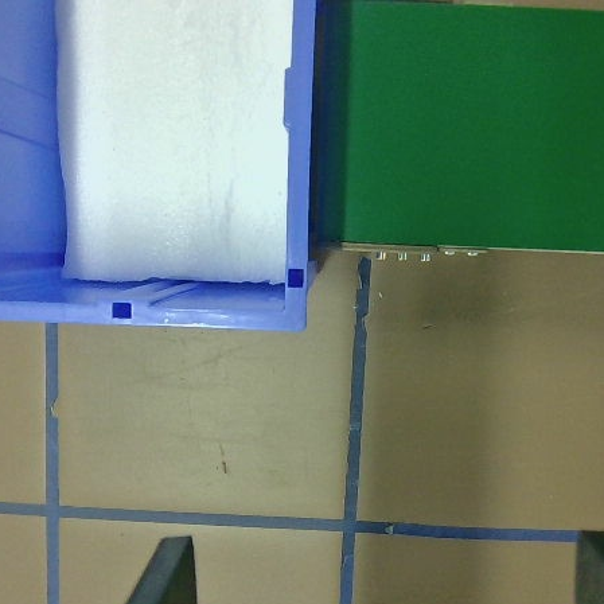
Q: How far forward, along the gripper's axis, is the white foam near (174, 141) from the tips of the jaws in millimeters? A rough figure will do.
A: 289 mm
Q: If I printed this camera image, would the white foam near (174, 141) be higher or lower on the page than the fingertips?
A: higher
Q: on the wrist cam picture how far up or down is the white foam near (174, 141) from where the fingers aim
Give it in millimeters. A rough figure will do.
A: 153 mm up
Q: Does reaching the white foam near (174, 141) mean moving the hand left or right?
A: left
